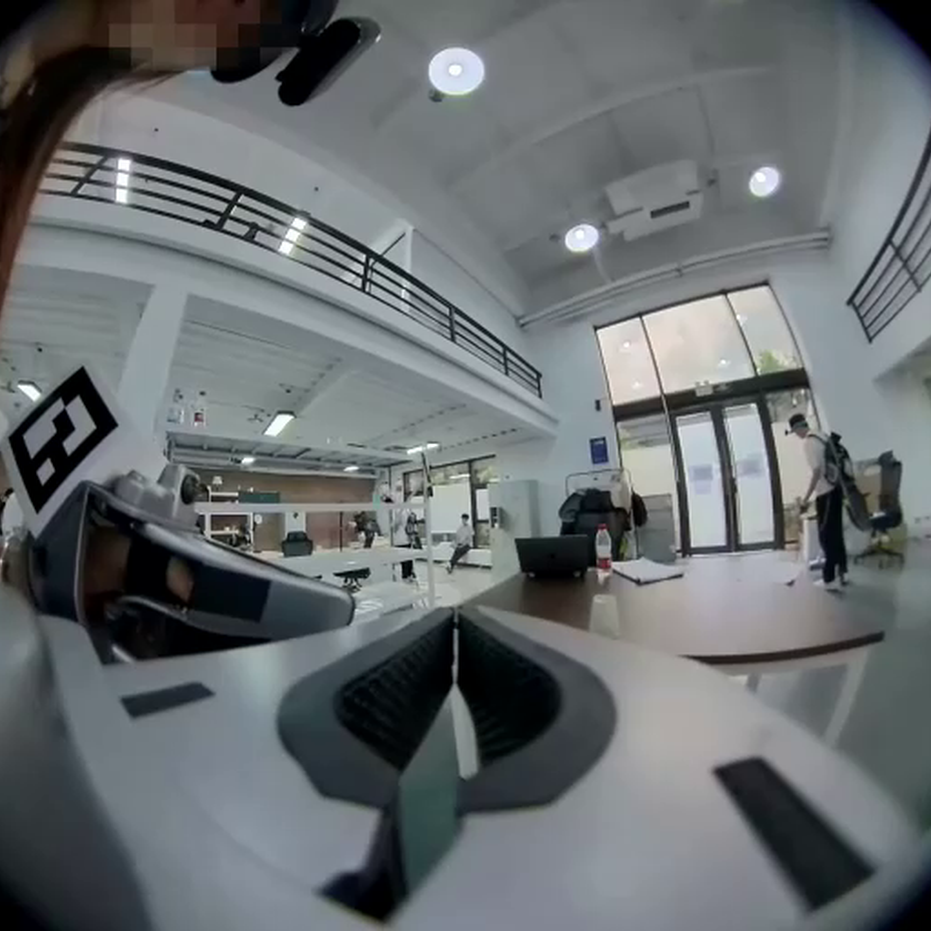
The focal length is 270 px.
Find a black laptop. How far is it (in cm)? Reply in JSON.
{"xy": [548, 557], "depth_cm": 112.2}
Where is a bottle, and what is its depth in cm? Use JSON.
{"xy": [604, 535], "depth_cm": 108.7}
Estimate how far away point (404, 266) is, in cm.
293.1
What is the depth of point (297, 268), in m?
1.494
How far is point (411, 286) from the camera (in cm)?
294.5
